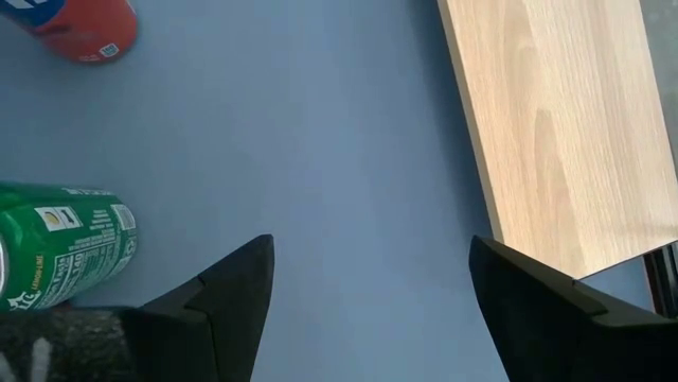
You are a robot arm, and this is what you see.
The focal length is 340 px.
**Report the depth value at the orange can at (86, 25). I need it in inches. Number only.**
7.8

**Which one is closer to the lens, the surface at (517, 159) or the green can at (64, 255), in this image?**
green can at (64, 255)

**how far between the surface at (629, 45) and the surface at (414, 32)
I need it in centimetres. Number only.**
19.5

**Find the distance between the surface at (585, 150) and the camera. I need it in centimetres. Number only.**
29.2

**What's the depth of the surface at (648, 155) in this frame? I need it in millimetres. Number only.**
308

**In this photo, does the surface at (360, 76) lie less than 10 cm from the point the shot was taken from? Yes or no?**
no

